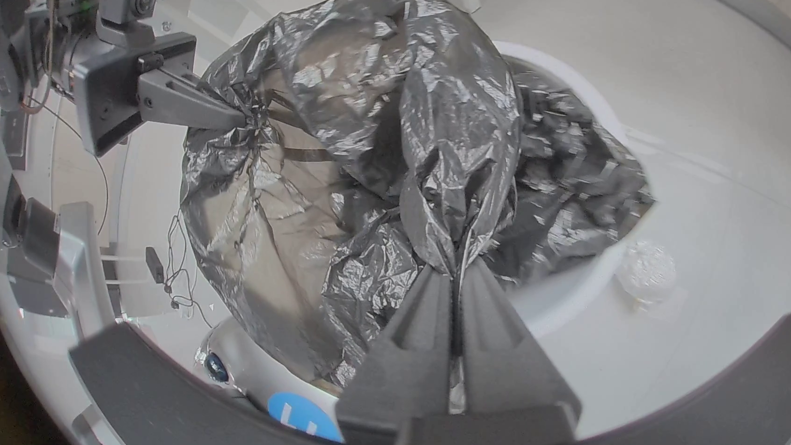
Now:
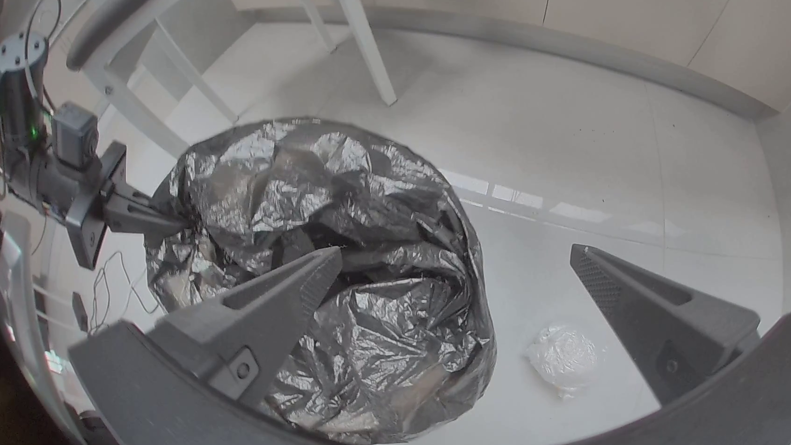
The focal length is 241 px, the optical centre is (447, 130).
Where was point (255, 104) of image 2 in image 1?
hidden
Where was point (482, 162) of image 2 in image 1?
[579, 73]
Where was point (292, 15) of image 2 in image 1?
out of view
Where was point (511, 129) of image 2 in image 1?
[606, 40]
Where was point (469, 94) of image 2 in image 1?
[559, 1]
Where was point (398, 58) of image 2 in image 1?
out of view
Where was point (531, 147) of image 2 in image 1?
[627, 62]
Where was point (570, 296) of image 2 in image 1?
[654, 215]
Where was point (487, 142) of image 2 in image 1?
[583, 52]
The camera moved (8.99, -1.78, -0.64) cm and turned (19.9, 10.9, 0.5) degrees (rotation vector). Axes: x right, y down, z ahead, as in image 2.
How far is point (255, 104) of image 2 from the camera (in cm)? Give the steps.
Same point in image 1: hidden, so can't triangulate
Depth ≈ 59.5 cm
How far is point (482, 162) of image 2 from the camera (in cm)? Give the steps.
Same point in image 1: (579, 73)
Lens distortion: too large to triangulate
Depth ≈ 45.4 cm
